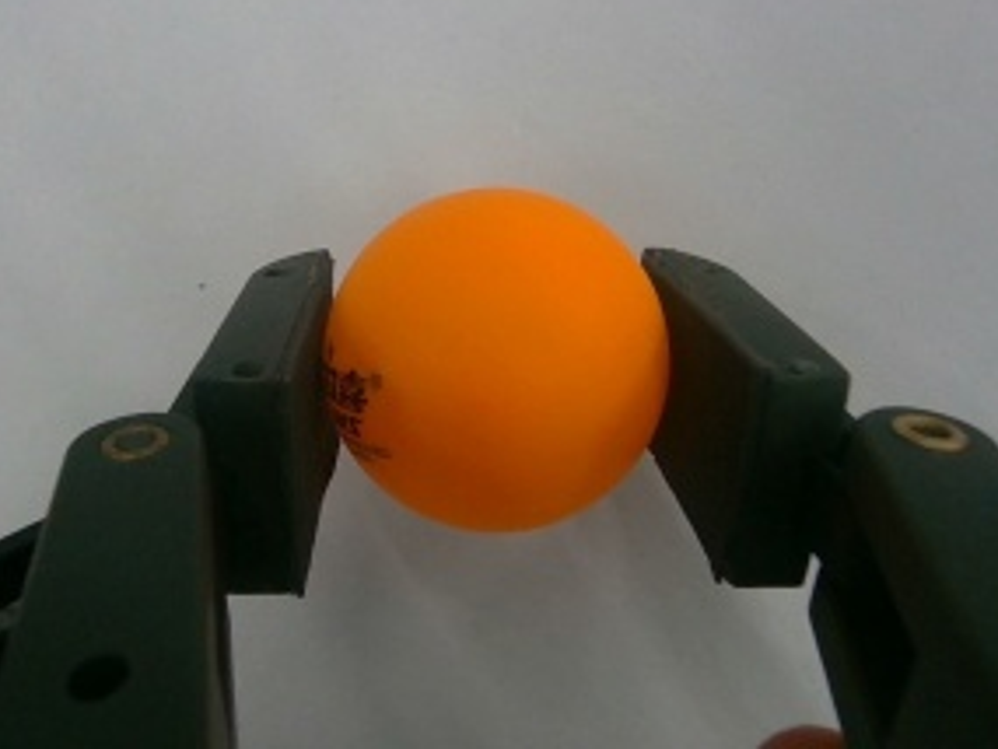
Operator: Any idea how wide the orange ball at (499, 365) is, in cm? Roughly is fine.
Robot: 4 cm
